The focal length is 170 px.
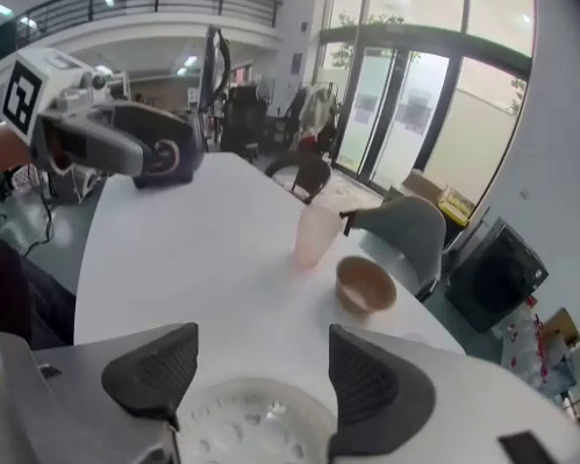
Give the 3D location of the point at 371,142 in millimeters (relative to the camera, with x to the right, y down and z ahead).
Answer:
(1705, -1829, 3359)

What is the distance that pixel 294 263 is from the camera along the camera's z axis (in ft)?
1.423

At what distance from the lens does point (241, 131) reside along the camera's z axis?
6.242 feet

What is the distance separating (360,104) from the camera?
127.90 inches

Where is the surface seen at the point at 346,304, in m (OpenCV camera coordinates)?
(0.125, 0.152, 0.359)

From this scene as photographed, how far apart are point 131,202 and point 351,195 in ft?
10.832

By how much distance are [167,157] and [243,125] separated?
171.5 centimetres

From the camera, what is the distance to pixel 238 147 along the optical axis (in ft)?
6.532

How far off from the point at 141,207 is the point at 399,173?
384.2 cm

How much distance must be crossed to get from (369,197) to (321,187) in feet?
8.138

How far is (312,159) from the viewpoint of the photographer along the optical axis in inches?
60.12

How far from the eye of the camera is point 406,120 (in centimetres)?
270.2

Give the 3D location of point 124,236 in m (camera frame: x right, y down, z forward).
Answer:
(-0.418, 0.006, 0.332)

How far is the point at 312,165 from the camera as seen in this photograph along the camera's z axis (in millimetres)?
1536

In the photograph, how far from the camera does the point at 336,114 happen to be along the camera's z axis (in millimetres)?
3373

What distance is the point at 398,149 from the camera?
299.7 centimetres

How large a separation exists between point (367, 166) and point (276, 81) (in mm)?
3774
